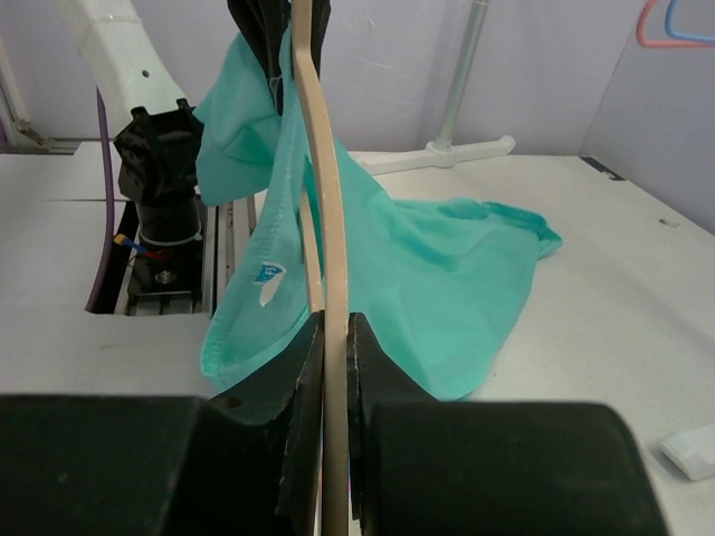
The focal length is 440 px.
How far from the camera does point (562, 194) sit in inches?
29.35

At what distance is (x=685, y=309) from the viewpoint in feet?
1.70

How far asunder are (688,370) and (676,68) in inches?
22.60

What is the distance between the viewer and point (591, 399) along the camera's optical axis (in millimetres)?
390

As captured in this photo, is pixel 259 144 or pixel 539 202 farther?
pixel 539 202

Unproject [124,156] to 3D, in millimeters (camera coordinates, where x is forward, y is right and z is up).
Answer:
(408, -219, 111)

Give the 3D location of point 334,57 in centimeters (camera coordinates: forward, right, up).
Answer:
(72.0, -3.9, 35.9)

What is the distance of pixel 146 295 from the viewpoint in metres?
0.43

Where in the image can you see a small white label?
[268,279]

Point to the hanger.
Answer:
(316, 168)

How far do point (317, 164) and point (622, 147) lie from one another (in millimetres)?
899

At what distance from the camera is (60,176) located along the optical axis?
1.976ft

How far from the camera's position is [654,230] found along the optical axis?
2.212 feet

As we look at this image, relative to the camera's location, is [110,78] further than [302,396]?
Yes

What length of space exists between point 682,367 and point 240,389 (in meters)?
0.50

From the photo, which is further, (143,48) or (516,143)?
(516,143)

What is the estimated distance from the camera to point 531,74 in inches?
31.99

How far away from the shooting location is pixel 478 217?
1.958 feet

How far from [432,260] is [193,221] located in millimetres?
271
